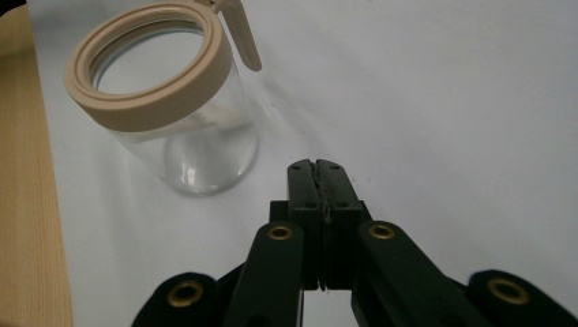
Seen from the camera, which is farther off, point column 565, row 214 or point column 401, row 41? Point column 401, row 41.
From the camera's point of view, which is nearer: point column 348, row 51 or point column 198, row 237? Point column 198, row 237.
Point column 562, row 71 is how far from the camera? Use inches. Roughly is fine. Approximately 9 in.
Is point column 357, row 256 farther from the camera than point column 25, row 260? (Y/N) N.
Next, the distance between point column 348, row 51 and point column 401, row 41. Use inches. Roughly is fine. Approximately 2 in.
Please estimate how far point column 25, row 260 lies from point column 357, row 256. Use inches. Roughly is fine. Approximately 10 in.
